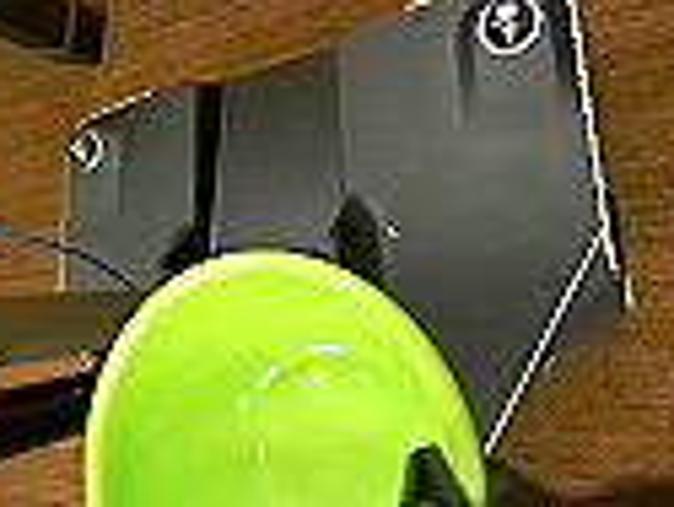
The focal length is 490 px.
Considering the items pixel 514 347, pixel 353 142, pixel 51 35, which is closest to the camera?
pixel 514 347

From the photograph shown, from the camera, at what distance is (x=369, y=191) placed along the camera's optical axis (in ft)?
1.536

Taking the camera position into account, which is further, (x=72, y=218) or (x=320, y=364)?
(x=72, y=218)

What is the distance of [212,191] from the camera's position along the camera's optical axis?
0.602m

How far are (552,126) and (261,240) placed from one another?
0.325 meters

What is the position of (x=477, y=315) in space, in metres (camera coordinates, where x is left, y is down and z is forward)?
(-0.118, 0.052, 0.403)

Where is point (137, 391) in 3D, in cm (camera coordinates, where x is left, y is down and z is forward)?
(6.0, 4.2, 15.2)

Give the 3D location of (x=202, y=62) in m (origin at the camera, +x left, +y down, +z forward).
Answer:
(0.230, -0.330, 0.858)

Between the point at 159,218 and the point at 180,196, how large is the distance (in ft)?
0.131

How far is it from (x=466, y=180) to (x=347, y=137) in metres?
0.131

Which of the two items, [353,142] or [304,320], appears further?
[353,142]

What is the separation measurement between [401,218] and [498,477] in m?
0.327

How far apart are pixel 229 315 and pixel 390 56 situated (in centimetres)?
39.4

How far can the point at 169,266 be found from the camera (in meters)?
0.568

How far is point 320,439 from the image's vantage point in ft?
0.538

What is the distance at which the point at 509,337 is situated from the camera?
387 millimetres

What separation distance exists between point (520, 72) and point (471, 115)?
54 millimetres

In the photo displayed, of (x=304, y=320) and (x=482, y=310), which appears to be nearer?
(x=304, y=320)

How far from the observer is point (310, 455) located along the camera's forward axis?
0.164 meters

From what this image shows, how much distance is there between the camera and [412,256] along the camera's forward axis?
438 millimetres

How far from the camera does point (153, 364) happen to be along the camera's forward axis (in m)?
0.154

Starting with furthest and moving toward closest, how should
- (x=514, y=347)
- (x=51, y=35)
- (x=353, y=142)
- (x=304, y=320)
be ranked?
(x=51, y=35)
(x=353, y=142)
(x=514, y=347)
(x=304, y=320)

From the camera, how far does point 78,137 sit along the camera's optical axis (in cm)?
67.2
